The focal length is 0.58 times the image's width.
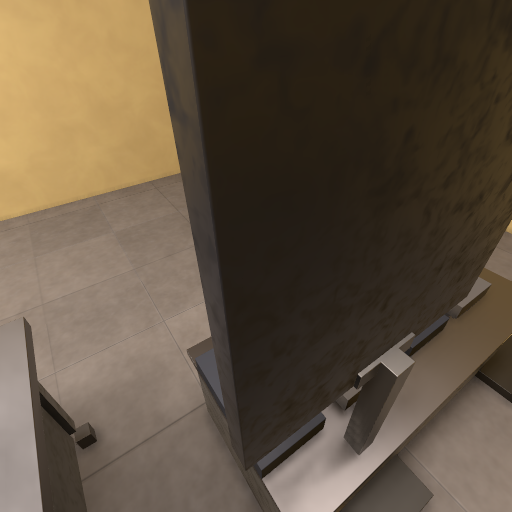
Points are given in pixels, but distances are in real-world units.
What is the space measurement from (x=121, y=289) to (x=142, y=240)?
577 millimetres

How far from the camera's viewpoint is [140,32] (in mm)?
2726

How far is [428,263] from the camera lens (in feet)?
1.692

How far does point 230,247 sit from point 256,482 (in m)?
1.097

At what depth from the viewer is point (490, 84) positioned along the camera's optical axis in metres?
0.331

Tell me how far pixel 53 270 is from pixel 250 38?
2.611m

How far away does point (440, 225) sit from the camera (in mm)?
458

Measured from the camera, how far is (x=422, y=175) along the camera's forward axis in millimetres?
349

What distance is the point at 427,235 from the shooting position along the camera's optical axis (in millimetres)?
450

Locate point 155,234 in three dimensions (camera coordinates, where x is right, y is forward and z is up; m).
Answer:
(-0.861, 2.625, 0.184)

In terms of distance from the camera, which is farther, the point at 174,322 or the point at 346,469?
the point at 174,322

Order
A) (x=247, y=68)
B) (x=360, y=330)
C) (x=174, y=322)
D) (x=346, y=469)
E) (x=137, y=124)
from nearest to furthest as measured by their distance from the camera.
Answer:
(x=247, y=68), (x=360, y=330), (x=346, y=469), (x=174, y=322), (x=137, y=124)

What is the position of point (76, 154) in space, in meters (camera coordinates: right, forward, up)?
(-1.714, 2.927, 0.969)

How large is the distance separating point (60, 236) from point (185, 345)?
5.583 ft

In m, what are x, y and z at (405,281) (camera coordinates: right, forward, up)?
(0.243, 0.497, -0.041)

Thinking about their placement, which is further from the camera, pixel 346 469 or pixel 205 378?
pixel 205 378

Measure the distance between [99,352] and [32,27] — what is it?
8.221 feet

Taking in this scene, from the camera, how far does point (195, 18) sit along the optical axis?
0.477 feet

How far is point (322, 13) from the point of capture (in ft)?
0.592

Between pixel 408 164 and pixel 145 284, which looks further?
pixel 145 284

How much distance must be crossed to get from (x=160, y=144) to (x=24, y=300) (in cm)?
203.8

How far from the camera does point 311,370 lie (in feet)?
1.520

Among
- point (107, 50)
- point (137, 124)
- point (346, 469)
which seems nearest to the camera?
point (346, 469)
